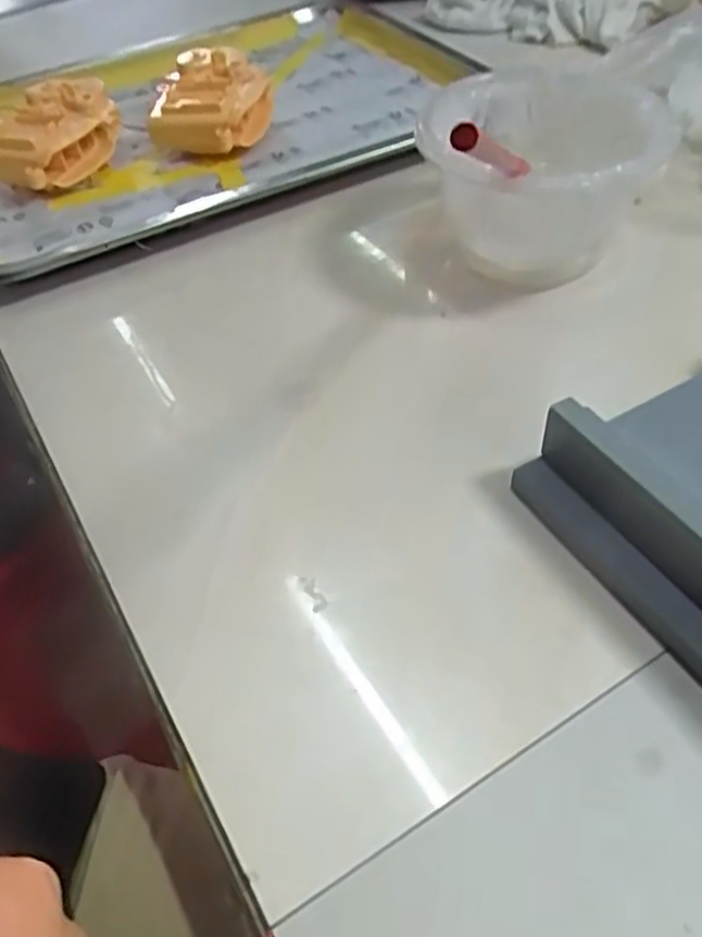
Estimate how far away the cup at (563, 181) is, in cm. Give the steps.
Edges: (416, 141), (679, 141)
Real size ≈ 12.9 cm
Size in pixels = 679 − 416 = 263 px
Focal length ≈ 740 px
Distance = focal length × real size / size in pixels = 740 × 12.9 / 263 = 36.3 cm
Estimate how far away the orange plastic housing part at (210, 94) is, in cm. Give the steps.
Edges: (150, 110), (272, 110)
Real size ≈ 7.8 cm
Size in pixels = 272 − 150 = 122 px
Distance = focal length × real size / size in pixels = 740 × 7.8 / 122 = 47.3 cm
